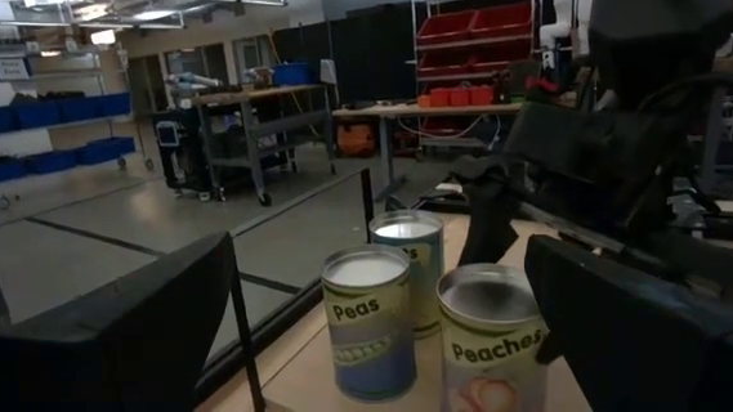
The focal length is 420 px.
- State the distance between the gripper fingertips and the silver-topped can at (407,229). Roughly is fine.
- 11 inches
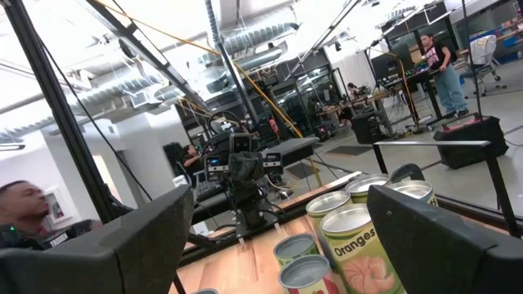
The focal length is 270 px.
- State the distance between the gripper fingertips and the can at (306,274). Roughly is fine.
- 10 inches
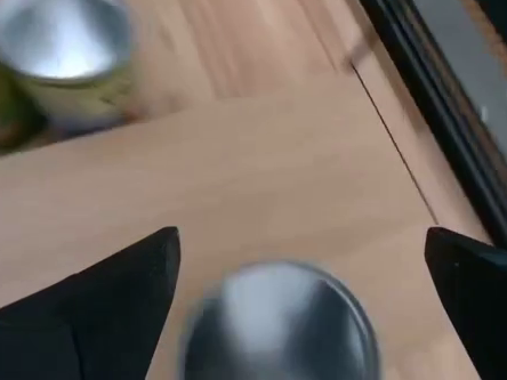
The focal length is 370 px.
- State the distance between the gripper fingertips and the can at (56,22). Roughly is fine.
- 7 inches
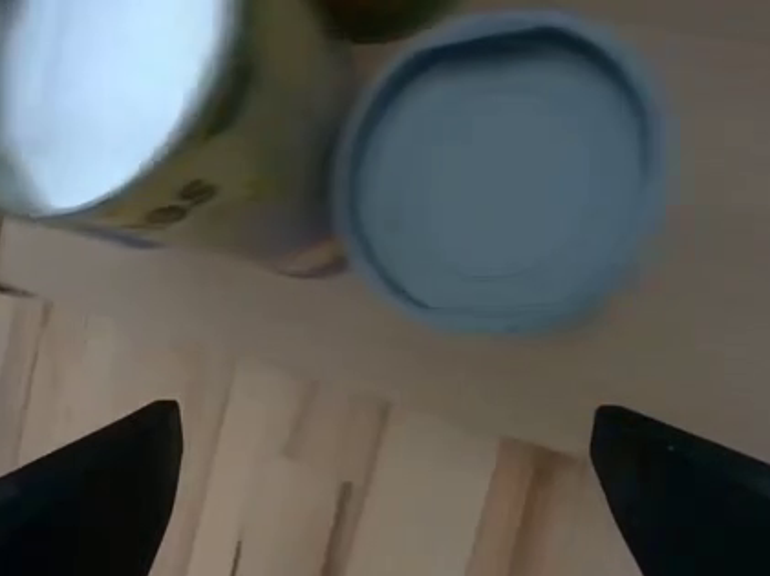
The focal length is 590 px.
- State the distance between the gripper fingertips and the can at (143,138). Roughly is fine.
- 3 inches
